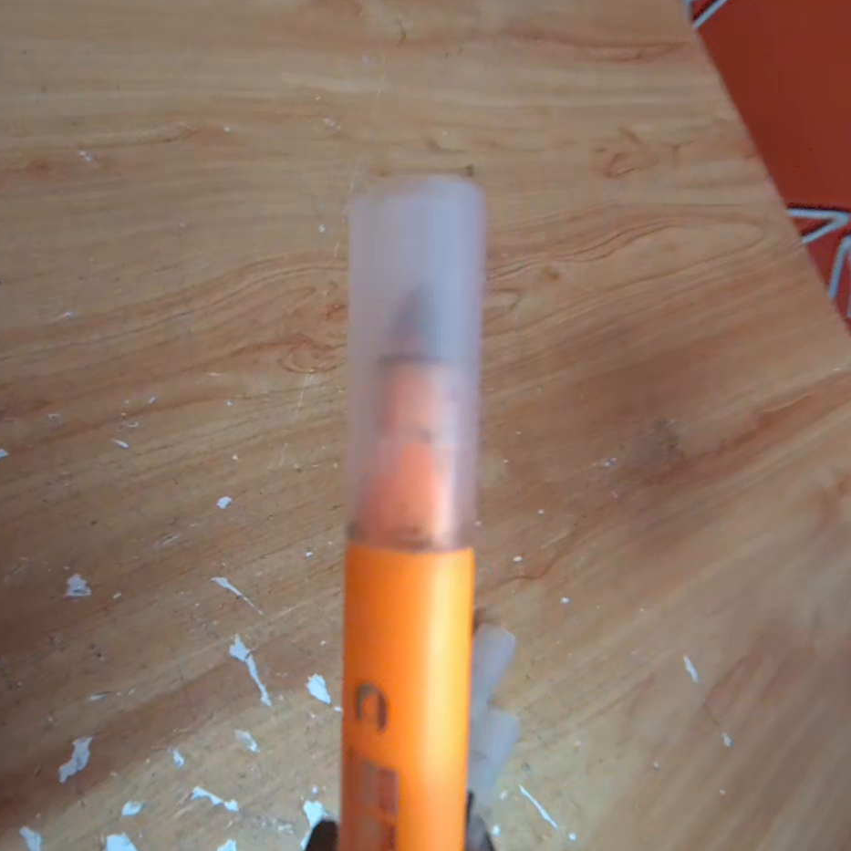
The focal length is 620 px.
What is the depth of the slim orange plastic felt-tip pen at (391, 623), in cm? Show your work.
True span ≈ 1.5 cm
Endpoints: (345, 623), (471, 625)
Span in pixels = sqrt((471 - 345)^2 + (625 - 623)^2) = 126 px
Distance = focal length * true span / span in pixels = 620 * 1.5 / 126 = 7.4 cm
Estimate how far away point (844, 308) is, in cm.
51.0
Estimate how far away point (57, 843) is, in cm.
16.3
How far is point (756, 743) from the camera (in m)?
0.287
